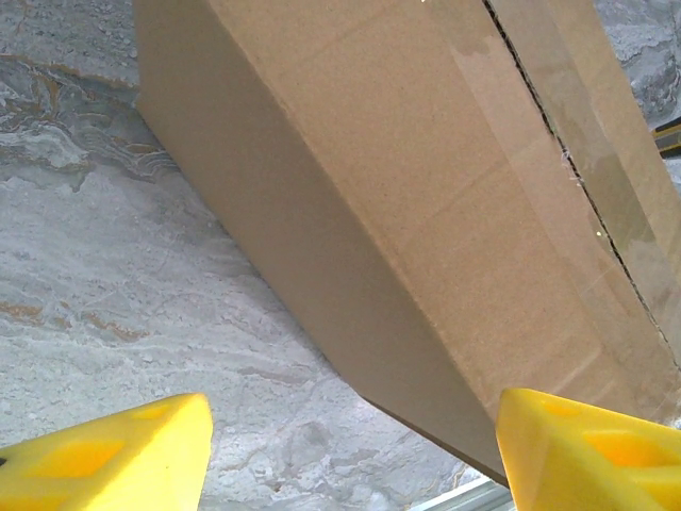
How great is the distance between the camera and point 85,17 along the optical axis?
231 mm

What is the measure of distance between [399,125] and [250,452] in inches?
9.14

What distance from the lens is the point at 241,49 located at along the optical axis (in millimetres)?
97

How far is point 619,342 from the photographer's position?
0.143 metres

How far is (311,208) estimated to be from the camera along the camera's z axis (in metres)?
0.129

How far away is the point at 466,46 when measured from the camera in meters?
0.120

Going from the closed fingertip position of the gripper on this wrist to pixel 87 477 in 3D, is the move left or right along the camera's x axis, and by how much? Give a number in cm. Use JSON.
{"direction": "left", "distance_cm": 3.9}

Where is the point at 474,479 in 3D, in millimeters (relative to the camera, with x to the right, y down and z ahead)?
(103, 180, 333)

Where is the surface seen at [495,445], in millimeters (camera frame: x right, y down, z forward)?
(48, 61, 132)

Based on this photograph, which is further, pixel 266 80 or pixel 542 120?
pixel 542 120

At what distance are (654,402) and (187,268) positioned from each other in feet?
0.770

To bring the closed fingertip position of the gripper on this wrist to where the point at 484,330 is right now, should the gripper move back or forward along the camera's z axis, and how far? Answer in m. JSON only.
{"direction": "forward", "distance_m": 0.028}

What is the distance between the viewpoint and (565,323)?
0.134 metres

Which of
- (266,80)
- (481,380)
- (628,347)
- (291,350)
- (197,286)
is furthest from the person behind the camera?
(291,350)

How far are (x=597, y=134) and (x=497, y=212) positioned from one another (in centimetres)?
5.3

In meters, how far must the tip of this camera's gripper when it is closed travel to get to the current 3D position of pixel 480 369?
0.047

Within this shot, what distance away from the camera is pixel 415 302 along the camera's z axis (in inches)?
4.48

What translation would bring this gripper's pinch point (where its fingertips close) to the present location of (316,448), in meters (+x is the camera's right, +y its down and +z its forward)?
(-0.021, 0.095, 0.188)

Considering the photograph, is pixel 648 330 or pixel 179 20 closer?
pixel 179 20

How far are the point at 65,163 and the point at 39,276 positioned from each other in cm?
6.3

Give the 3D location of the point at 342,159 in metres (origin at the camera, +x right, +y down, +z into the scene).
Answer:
(-0.001, -0.025, 0.108)

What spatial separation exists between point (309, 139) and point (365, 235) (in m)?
0.028

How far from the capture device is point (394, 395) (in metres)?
0.203

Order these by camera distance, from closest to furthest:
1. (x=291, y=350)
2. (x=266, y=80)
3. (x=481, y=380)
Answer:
(x=266, y=80), (x=481, y=380), (x=291, y=350)

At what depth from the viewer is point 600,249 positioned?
141 millimetres

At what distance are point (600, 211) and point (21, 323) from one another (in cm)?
27.4
